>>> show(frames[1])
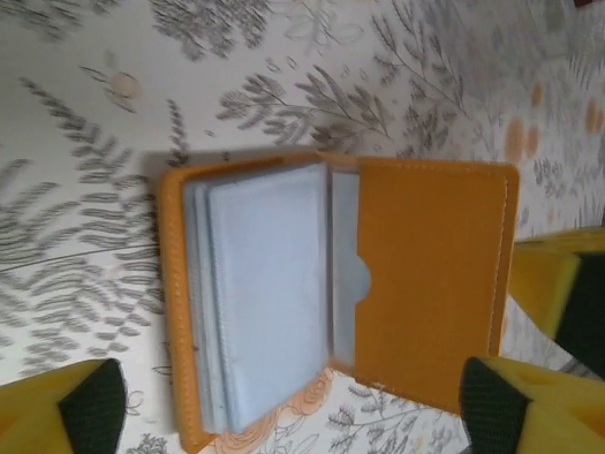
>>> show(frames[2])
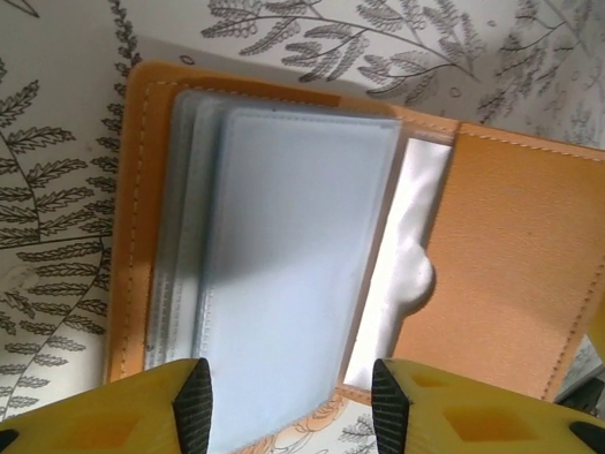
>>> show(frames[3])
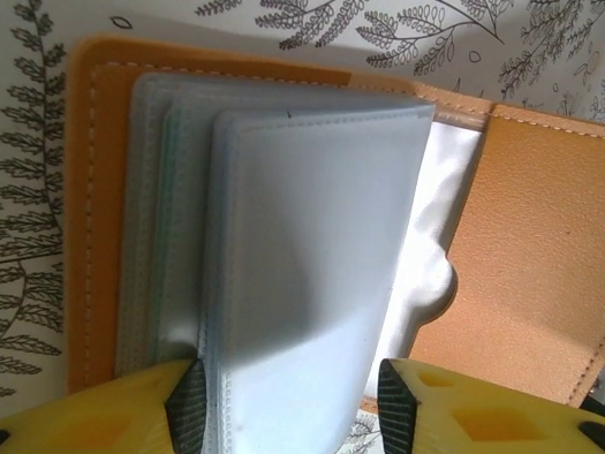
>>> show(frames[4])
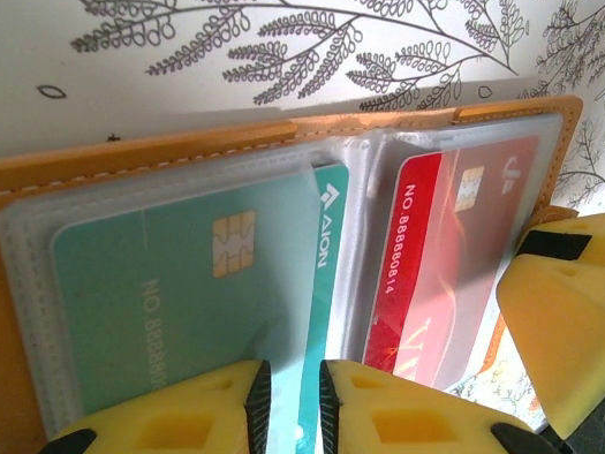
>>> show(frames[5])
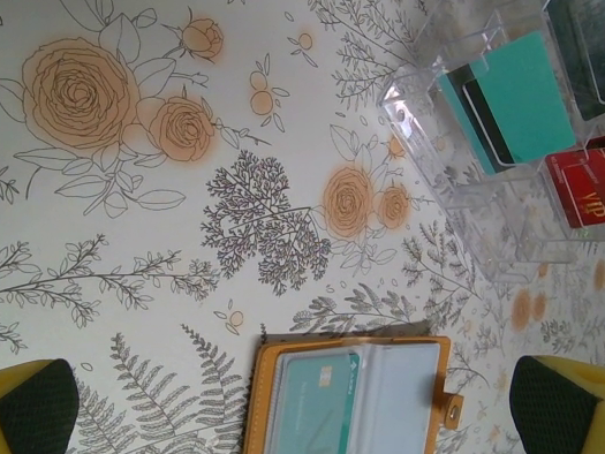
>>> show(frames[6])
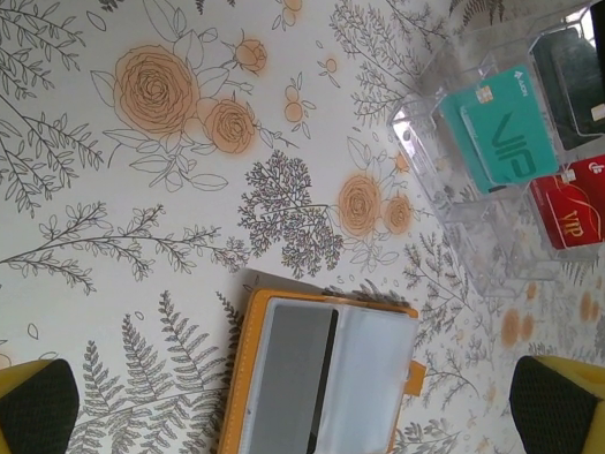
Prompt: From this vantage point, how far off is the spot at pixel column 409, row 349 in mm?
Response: 319 mm

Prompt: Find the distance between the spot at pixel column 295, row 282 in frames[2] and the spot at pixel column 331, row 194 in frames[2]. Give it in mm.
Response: 25 mm

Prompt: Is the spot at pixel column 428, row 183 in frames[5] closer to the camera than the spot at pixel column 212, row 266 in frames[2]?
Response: no

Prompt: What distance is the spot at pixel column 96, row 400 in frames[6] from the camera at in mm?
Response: 190 mm

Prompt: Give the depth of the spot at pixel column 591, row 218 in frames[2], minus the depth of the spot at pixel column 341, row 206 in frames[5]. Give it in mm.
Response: -120 mm

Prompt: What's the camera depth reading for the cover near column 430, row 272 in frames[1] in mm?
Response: 174 mm

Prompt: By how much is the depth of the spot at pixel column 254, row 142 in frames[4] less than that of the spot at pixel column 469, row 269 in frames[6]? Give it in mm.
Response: 314 mm

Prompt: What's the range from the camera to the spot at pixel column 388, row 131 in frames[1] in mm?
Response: 236 mm

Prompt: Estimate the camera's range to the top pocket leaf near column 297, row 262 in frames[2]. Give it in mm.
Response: 114 mm

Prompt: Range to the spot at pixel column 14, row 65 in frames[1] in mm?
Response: 112 mm

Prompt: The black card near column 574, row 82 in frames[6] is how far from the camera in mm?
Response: 299 mm

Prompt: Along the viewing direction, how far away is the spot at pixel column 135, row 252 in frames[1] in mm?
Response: 145 mm

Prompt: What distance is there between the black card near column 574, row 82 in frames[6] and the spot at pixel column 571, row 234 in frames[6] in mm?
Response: 132 mm

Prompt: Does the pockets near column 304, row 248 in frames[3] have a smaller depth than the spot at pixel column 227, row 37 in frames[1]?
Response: yes

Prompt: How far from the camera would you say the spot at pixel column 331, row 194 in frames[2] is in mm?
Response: 114 mm

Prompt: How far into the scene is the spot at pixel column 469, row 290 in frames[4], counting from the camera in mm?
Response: 131 mm

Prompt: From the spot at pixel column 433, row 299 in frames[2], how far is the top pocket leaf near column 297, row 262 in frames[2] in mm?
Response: 57 mm

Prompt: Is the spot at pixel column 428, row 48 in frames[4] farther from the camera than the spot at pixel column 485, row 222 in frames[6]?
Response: no

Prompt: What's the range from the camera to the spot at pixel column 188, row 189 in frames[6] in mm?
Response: 211 mm

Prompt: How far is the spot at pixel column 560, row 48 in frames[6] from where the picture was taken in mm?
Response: 286 mm

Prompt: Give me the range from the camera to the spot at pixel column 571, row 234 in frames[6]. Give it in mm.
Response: 374 mm

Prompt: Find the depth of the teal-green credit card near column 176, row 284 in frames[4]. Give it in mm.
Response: 69 mm

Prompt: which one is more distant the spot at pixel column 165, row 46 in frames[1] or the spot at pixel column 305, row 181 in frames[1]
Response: the spot at pixel column 305, row 181 in frames[1]

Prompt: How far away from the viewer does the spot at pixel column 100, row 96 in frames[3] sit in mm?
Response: 69 mm

